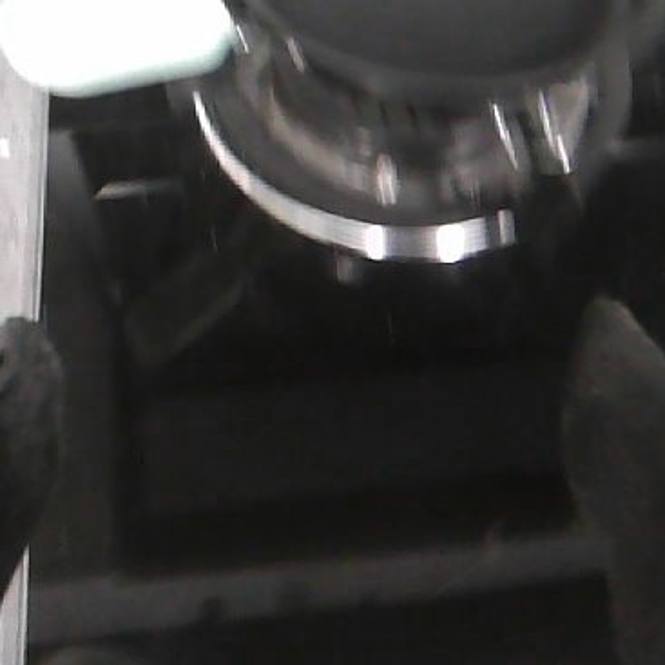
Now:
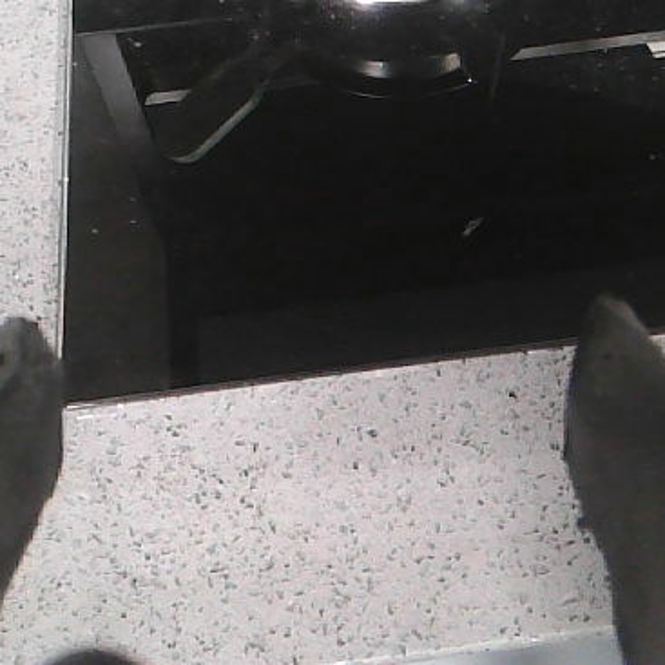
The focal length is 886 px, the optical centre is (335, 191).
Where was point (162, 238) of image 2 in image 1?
[140, 558]
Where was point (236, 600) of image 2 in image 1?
out of view
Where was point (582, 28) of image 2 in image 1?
[610, 293]
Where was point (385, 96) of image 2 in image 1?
[396, 373]
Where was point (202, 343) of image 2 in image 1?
out of view
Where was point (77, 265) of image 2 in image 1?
[39, 593]
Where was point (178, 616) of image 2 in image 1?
out of view
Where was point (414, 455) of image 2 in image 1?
out of view
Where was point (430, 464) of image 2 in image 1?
out of view
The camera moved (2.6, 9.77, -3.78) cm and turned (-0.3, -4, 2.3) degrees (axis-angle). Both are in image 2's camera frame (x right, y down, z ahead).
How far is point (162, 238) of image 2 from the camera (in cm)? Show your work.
Match in image 1: (140, 558)
Lens distortion: small
With the camera's turn undone = (140, 558) rotated by (0.3, 4, -2.3) degrees = (219, 554)
Disparity in y = 554 - 238 = 316 px
Pixels from centre = 554 - 191 = 363 px
Depth = (focal length × move down - pixels from centre × move ahead) / disparity = (886 × 9.77 - 363 × (-3.78)) / 316 = (8656.22 - (-1372.14)) / 316 = 10028.36 / 316 = 31.7 cm
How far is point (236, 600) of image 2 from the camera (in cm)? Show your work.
Match in image 1: out of view, so can't triangulate
Depth by eye ≈ 26.2 cm
